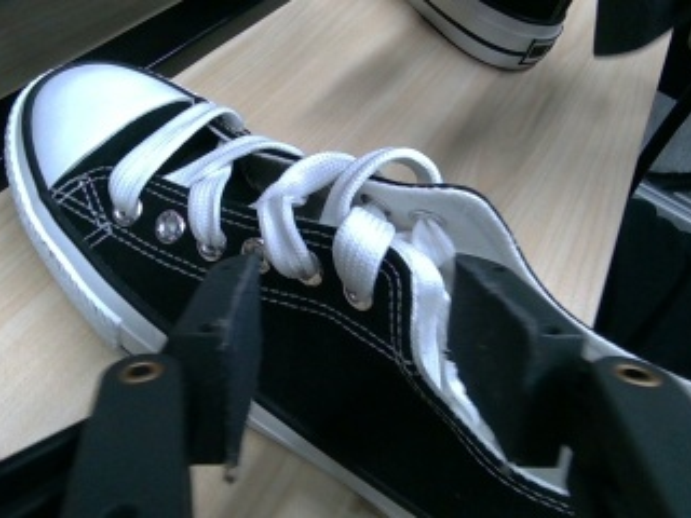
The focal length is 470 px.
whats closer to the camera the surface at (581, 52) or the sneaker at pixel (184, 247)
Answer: sneaker at pixel (184, 247)
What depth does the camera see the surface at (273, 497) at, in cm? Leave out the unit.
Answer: 14.9
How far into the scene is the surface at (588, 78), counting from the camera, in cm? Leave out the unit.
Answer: 32.3
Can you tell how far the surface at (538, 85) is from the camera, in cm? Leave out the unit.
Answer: 30.5
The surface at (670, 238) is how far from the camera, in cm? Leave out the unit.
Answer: 34.7
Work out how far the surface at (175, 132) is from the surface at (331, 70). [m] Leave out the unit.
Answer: 0.146
